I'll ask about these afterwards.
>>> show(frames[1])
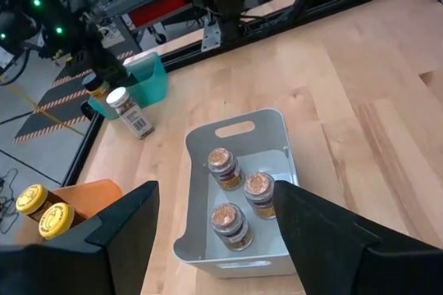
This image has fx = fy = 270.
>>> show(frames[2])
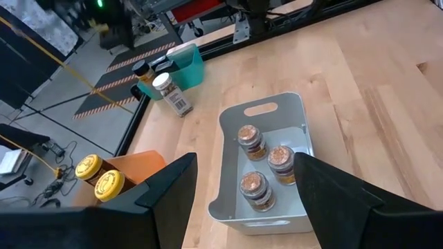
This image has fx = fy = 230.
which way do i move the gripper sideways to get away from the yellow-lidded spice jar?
Right
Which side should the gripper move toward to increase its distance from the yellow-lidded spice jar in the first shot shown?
Right
